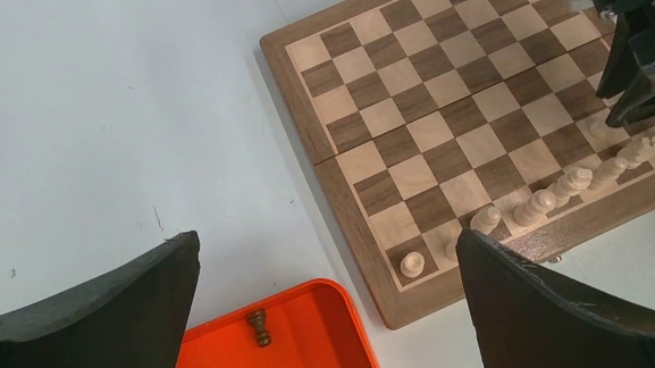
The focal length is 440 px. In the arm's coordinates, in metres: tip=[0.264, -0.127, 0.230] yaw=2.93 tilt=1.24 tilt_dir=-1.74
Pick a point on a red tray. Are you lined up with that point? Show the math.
Red tray: at (321, 360)
Going straight down, the gripper lands at: (366, 298)
Offset right in the picture ≈ -0.036 m
Offset up in the picture ≈ -0.046 m
Picture right, in the arm's axes = (cos(yaw), sin(yaw)) = (cos(2.93), sin(2.93)) = (-0.978, 0.210)
Picture up, in the arm's axes = (-sin(yaw), cos(yaw)) = (-0.210, -0.978)
Move = offset right × picture right + offset up × picture up = -0.036 × (-0.978, 0.210) + (-0.046) × (-0.210, -0.978) = (0.045, 0.037) m
Goal = tip + move = (0.264, -0.127) + (0.045, 0.037) = (0.309, -0.090) m
Distance to move = √(0.045² + 0.037²) = 0.058 m
Lined up (within 0.02 m)? 0.058 ≥ 0.02, so no
